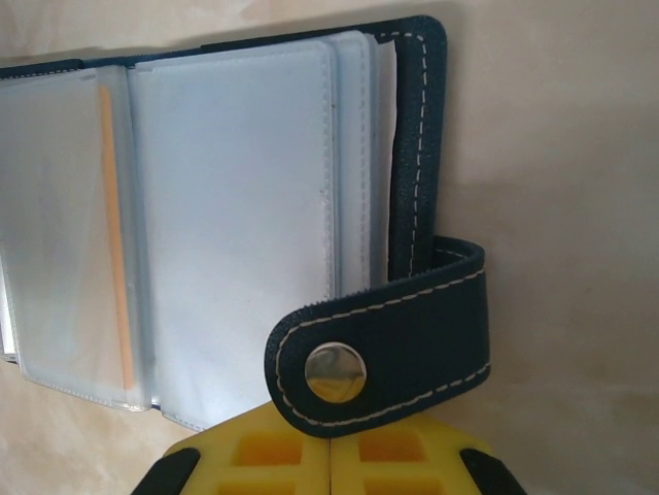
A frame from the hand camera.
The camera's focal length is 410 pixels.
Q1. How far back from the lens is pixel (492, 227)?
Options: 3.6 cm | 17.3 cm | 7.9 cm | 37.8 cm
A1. 7.9 cm

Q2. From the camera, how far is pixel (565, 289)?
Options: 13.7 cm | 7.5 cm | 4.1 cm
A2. 7.5 cm

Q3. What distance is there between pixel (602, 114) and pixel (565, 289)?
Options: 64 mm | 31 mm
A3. 31 mm

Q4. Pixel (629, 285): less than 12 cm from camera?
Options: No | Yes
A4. Yes

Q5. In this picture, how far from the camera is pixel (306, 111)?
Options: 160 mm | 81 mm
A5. 81 mm

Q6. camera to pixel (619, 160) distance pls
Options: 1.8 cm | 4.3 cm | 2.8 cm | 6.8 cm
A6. 6.8 cm

